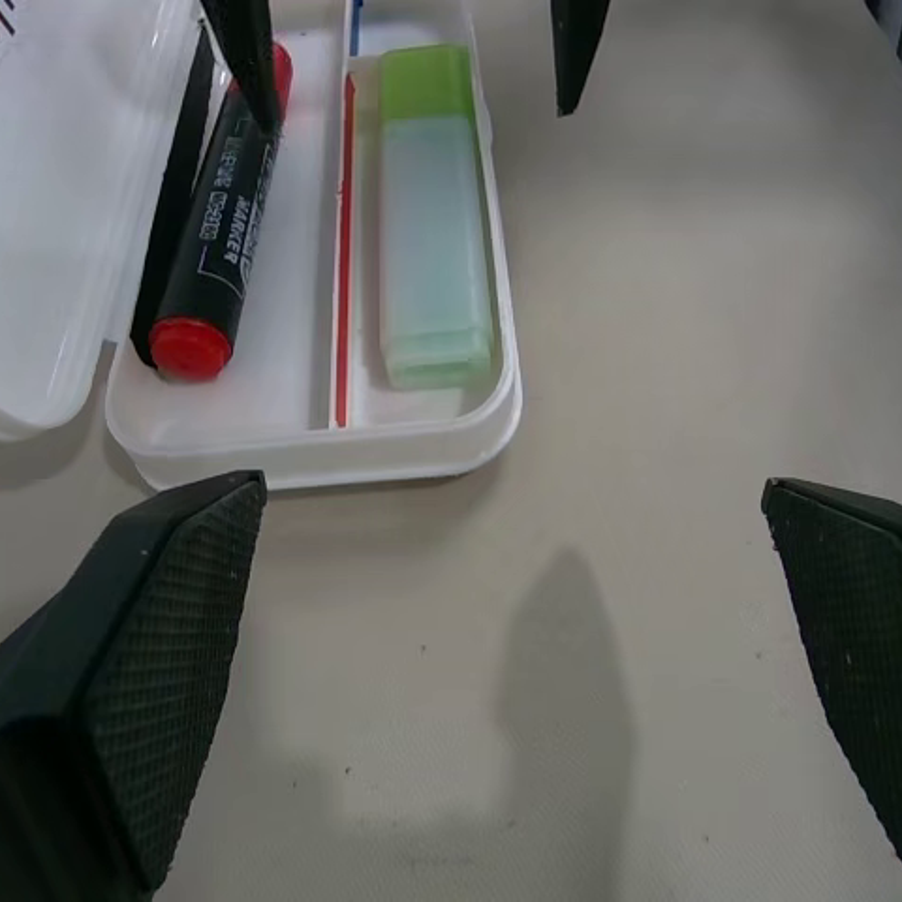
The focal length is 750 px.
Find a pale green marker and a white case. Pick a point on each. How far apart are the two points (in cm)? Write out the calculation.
Pale green marker: pixel (436, 309), depth ≈ 16.8 cm
White case: pixel (14, 179), depth ≈ 15.6 cm
Offset across the image ≈ 9.3 cm
Depth offset = 16.8 - 15.6 = 1.2 cm
Straight-line distance = √(offset across the image² + depth offset²) = √(9.3² + 1.2²) = 9.4 cm
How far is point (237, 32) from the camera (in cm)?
13.7
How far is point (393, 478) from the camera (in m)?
0.15
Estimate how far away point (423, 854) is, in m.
0.13
